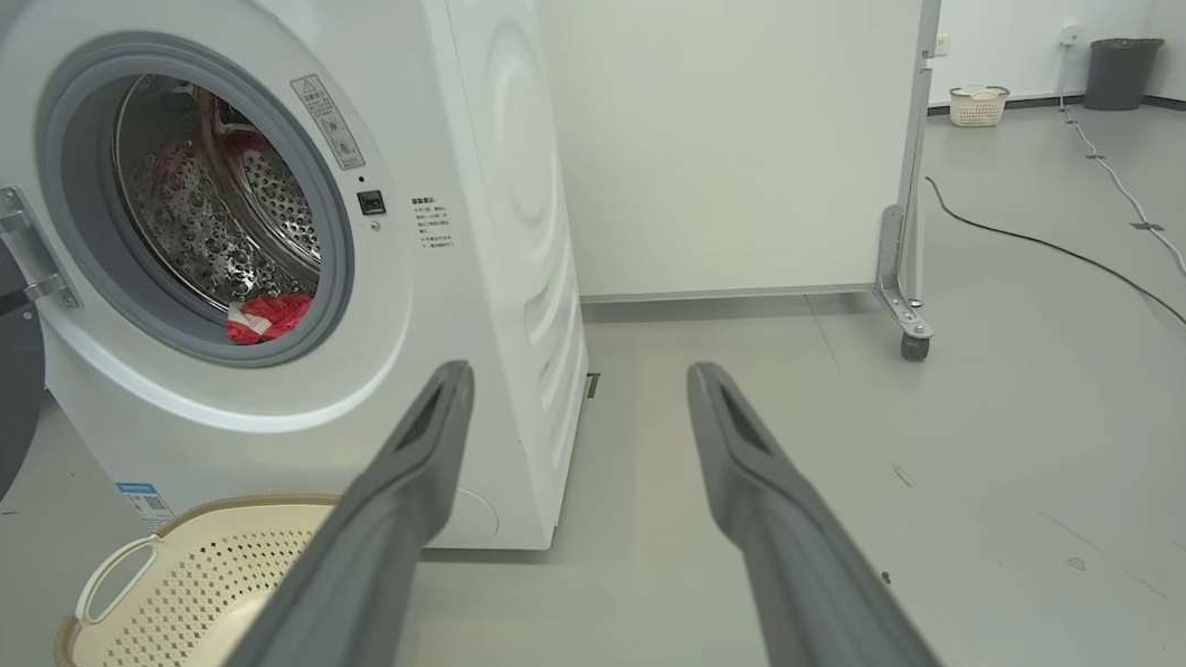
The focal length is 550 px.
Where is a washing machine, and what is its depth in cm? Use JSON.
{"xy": [193, 120], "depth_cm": 72.3}
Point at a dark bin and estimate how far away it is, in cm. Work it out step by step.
Pixel: (1122, 56)
Edge pixels: (1089, 70), (1148, 77)
Span in the image = √((1148 - 1089)² + (77 - 70)²) = 59 px
True span ≈ 24.5 cm
Distance = focal length × true span / span in the image = 550 × 24.5 / 59 = 228.4 cm
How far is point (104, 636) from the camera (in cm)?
53.7
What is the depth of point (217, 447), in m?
0.665
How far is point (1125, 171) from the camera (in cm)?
163.6
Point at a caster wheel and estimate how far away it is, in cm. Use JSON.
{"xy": [913, 346], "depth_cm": 96.3}
